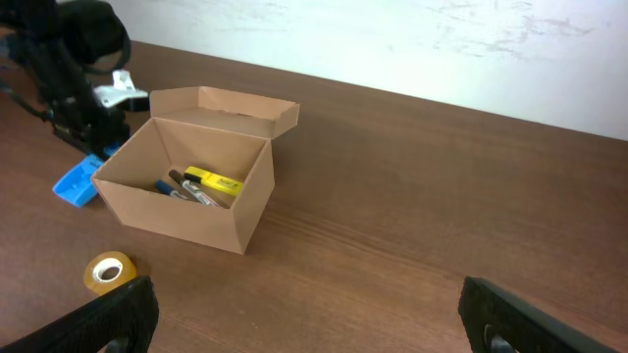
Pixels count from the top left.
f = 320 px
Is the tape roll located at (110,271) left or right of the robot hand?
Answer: Left
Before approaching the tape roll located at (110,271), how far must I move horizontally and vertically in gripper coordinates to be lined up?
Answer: 26.6 cm to the left, 21.6 cm down
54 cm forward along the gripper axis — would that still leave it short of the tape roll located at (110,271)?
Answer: No
